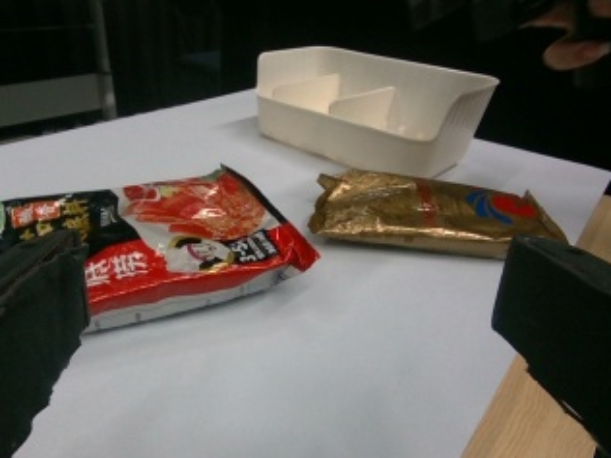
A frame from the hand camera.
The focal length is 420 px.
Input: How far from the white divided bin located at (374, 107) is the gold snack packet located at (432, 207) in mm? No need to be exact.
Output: 209 mm
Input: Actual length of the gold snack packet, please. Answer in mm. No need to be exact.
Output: 185 mm
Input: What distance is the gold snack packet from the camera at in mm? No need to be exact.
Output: 321 mm
